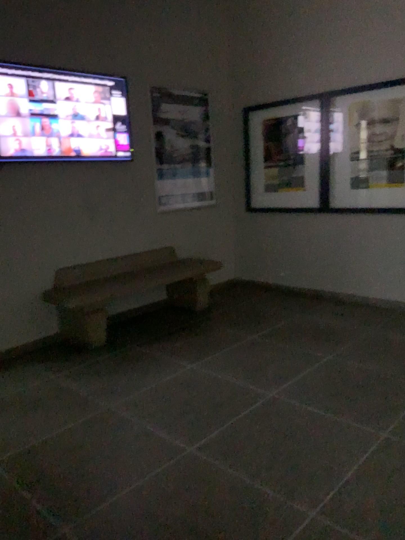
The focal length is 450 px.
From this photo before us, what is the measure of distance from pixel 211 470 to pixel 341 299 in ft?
9.35

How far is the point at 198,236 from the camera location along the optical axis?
498 cm

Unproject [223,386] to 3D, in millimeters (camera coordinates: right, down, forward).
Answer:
(138, 766, 2848)

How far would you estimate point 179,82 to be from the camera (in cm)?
459

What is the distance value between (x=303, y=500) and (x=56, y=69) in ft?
11.3

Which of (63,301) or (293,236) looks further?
(293,236)

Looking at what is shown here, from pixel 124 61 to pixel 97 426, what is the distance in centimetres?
317

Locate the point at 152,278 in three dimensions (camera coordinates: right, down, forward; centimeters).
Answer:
(-44, 13, 400)

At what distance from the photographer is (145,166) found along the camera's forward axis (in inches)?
174

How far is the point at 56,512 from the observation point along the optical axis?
72.5 inches

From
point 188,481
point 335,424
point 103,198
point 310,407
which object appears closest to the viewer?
point 188,481

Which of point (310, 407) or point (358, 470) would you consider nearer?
point (358, 470)

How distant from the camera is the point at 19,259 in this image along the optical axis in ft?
11.7

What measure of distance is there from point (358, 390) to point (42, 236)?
8.62 ft

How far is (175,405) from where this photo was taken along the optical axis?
2.65 meters

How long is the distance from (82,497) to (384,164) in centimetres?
352

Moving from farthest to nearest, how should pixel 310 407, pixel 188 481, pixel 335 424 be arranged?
pixel 310 407 > pixel 335 424 > pixel 188 481

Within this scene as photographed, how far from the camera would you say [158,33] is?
4.35 m

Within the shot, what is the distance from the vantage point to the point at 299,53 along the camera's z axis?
4.38 meters

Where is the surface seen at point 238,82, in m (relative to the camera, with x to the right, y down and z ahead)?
(0.39, -1.93, 4.82)

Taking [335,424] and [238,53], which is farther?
[238,53]

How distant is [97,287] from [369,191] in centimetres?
258

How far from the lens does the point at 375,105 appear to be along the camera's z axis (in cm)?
397
